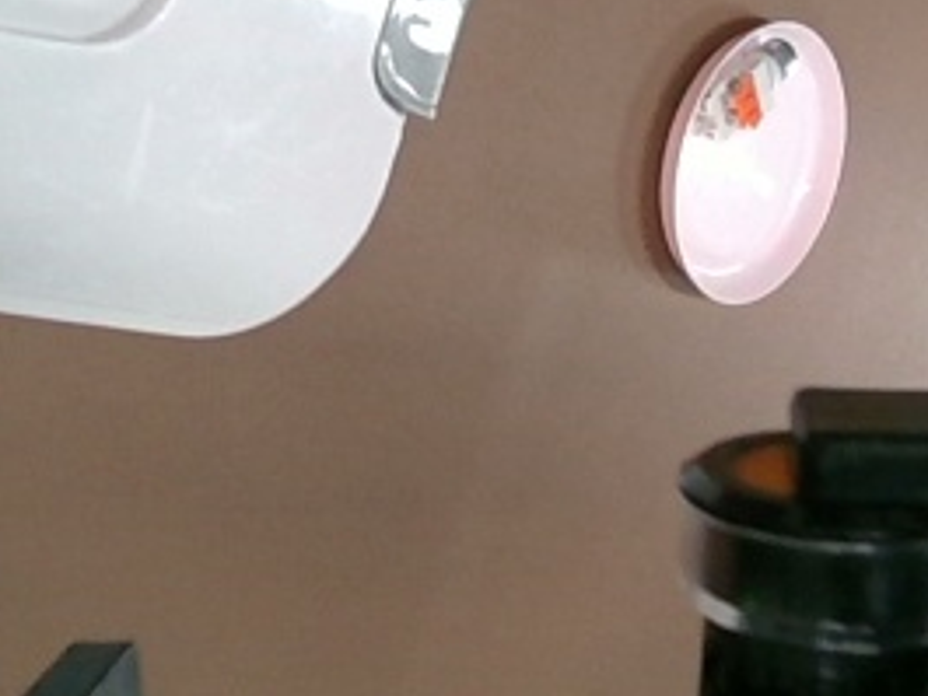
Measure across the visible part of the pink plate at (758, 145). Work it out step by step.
Real size ≈ 17.9 cm
Opposite edges: (719, 298), (788, 23)
Size in pixels = √((788 − 719)² + (298 − 23)²) = 284 px
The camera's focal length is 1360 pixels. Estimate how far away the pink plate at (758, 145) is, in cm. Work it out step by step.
Depth = focal length × real size / size in pixels = 1360 × 17.9 / 284 = 85.7 cm
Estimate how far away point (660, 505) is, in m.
0.891
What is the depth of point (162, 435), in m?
0.583
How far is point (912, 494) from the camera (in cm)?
15.9
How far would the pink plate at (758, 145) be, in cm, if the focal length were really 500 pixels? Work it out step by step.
Depth = focal length × real size / size in pixels = 500 × 17.9 / 284 = 31.5 cm
